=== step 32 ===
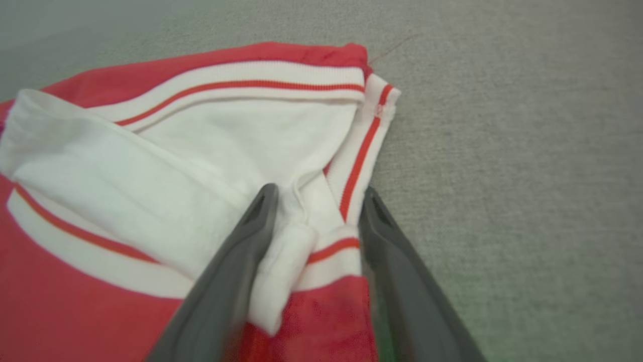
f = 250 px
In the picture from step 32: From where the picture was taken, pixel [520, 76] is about 11.6 centimeters away.
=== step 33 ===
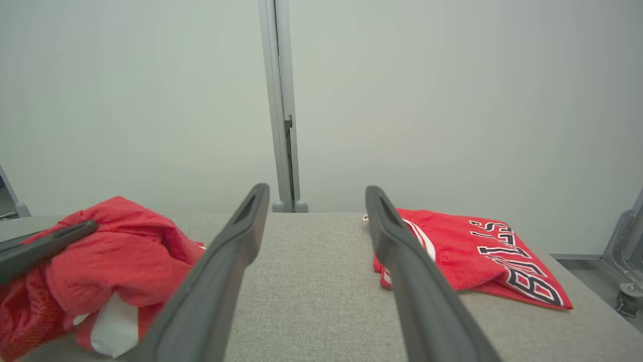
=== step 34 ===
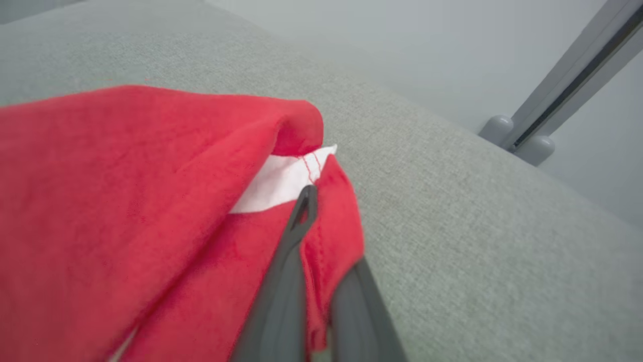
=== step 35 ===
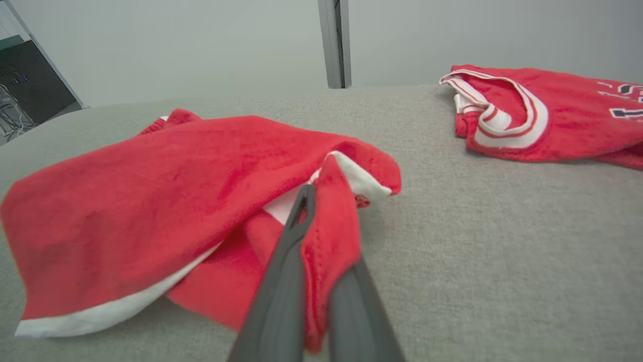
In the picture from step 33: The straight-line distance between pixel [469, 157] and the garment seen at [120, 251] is 73.6 centimeters.
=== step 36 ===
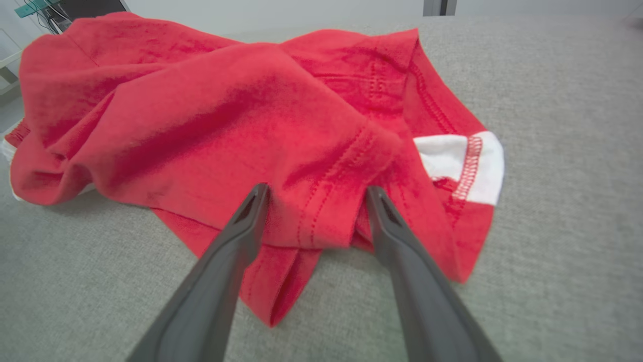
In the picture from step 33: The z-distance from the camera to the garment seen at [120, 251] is 18.7 centimeters.
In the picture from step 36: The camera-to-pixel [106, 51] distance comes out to 15.3 centimeters.
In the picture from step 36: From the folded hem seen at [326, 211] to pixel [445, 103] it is 9.8 centimeters.
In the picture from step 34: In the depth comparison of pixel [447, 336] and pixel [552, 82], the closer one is pixel [447, 336].
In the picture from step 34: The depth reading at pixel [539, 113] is 37.5 centimeters.
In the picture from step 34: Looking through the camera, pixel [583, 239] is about 14.6 centimeters away.
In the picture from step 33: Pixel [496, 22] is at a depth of 53.1 centimeters.
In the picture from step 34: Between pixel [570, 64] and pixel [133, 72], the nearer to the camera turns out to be pixel [133, 72].
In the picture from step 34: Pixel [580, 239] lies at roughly 14.5 centimeters from the camera.
